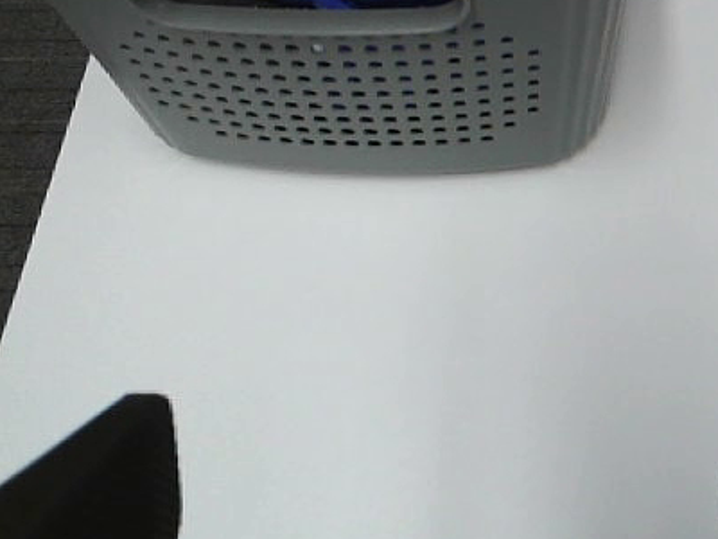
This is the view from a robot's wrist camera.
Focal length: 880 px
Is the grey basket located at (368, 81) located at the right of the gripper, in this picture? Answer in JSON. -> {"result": false}
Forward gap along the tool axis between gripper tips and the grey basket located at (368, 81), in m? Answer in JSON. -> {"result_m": 0.25}
